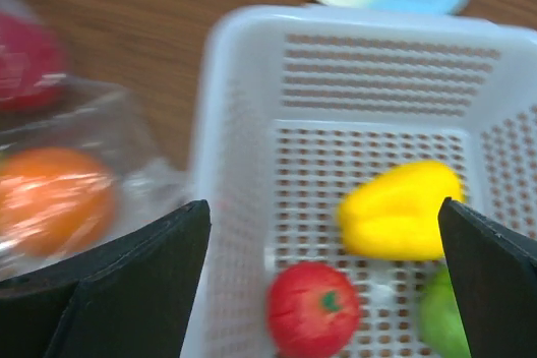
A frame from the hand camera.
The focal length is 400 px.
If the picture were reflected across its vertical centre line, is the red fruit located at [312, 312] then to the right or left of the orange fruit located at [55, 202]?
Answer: left
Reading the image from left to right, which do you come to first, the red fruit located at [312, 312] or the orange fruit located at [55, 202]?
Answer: the orange fruit
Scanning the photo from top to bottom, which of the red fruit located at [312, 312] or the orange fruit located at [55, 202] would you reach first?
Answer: the orange fruit
